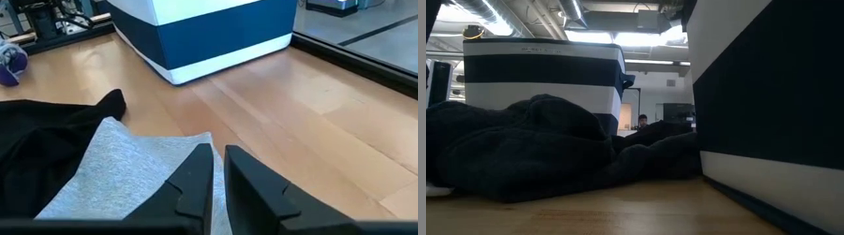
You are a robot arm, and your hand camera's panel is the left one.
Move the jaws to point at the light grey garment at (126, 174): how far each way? Left by 6.4 cm, down by 8.3 cm
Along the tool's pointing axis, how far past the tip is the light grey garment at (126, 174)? 12.0 cm
